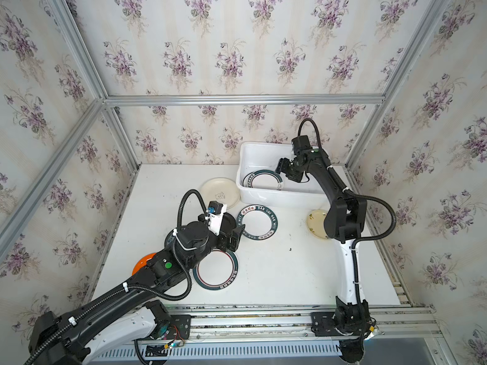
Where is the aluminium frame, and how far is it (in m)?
(381, 99), 0.988 m
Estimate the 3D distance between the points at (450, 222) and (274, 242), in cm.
58.5
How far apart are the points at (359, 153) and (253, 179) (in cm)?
59.0
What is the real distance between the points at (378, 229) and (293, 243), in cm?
43.4
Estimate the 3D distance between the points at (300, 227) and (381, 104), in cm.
64.9
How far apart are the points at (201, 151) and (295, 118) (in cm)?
50.9
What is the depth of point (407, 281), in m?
0.898
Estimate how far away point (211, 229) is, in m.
0.635
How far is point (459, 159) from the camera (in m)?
0.699
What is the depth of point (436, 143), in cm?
78.1
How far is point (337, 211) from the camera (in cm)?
61.2
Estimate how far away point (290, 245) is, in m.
0.951
